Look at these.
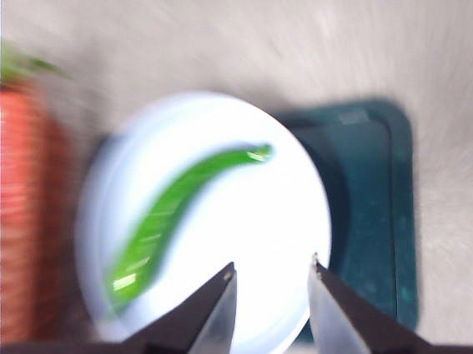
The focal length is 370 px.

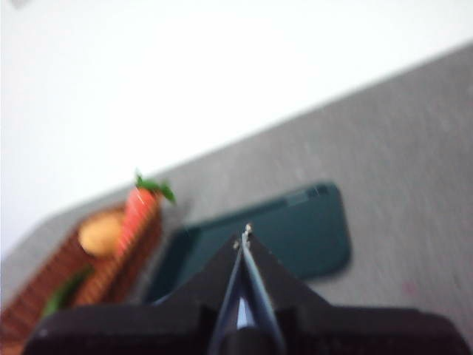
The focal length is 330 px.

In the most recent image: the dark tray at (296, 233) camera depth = 40.4 centimeters
